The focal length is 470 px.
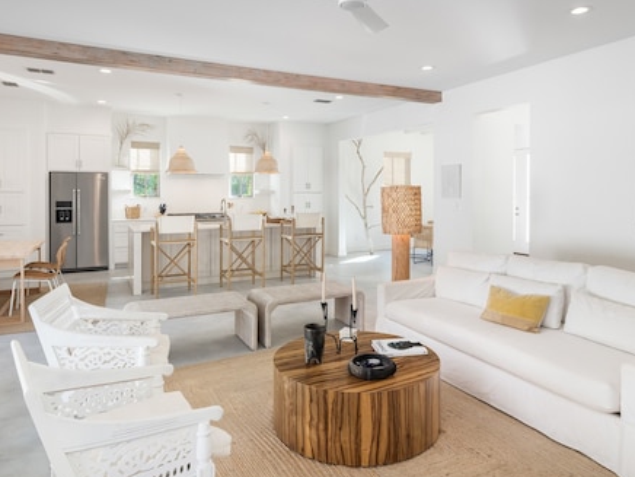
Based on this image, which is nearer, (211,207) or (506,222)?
(506,222)

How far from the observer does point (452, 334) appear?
3296mm

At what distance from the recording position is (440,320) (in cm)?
347

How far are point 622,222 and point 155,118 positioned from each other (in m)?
8.04

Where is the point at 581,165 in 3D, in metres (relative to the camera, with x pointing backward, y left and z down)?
(-4.76, -2.73, -0.75)

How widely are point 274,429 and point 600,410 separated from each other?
5.75ft

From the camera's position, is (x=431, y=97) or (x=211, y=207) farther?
(x=211, y=207)

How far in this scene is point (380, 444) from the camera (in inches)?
92.1

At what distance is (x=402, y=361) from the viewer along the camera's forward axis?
107 inches

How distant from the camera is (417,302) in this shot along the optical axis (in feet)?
13.1

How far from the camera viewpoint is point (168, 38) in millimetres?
4483

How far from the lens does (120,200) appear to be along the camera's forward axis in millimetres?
9167

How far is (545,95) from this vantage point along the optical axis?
16.8 ft

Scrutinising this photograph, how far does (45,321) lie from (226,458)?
3.75 ft

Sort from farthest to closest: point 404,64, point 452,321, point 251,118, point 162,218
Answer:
point 251,118, point 162,218, point 404,64, point 452,321

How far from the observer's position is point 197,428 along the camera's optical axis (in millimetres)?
1608

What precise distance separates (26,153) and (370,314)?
6299 mm

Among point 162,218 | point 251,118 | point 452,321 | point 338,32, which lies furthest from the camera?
point 251,118

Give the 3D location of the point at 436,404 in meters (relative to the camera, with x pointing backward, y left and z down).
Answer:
(-2.56, -0.66, 0.92)

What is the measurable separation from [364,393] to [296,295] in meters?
2.21

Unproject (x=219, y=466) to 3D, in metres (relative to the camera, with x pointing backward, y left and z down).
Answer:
(-2.40, 0.50, 1.16)

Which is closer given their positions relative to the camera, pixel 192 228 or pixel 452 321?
pixel 452 321

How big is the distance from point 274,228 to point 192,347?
11.8ft
